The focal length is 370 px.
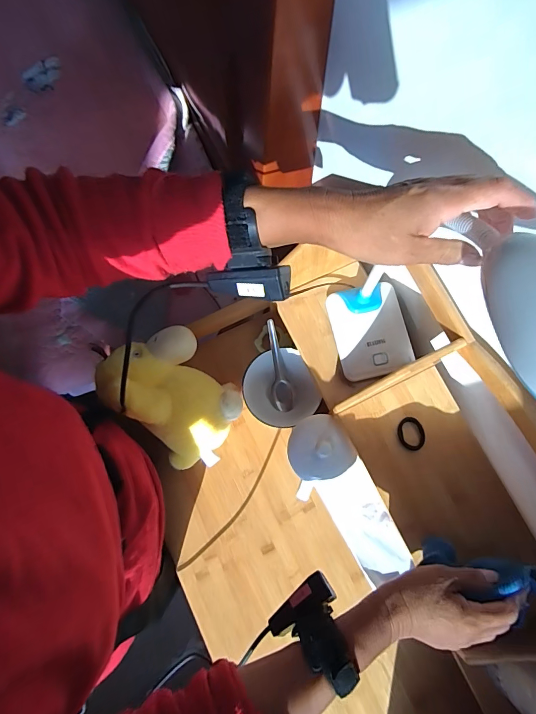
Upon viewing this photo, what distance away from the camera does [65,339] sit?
0.879 meters

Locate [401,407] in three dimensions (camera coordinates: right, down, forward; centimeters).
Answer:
(18.5, 7.0, 50.1)

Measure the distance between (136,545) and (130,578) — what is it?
33 mm

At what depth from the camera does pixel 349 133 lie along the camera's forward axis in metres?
0.516

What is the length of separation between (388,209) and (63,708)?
41.2 centimetres

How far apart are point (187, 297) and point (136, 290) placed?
4.50 inches

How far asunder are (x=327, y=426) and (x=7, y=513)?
0.377 metres

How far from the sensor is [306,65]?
507 millimetres

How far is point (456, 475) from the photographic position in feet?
1.595

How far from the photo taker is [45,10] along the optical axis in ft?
3.541

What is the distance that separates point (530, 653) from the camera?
372 mm

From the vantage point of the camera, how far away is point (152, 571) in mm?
415

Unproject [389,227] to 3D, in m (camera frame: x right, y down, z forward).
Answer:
(0.086, -0.091, 0.262)

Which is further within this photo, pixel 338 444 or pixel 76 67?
pixel 76 67

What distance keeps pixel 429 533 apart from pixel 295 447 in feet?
0.670

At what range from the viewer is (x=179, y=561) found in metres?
0.580

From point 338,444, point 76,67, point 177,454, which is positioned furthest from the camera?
point 76,67

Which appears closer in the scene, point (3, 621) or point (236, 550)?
point (3, 621)

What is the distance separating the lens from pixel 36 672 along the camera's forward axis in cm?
21.6

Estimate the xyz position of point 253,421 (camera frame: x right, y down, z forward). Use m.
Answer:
(-0.024, 0.111, 0.634)

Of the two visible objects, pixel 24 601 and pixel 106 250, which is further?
pixel 106 250

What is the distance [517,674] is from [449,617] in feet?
0.729

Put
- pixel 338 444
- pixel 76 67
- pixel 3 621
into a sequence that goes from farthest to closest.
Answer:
1. pixel 76 67
2. pixel 338 444
3. pixel 3 621
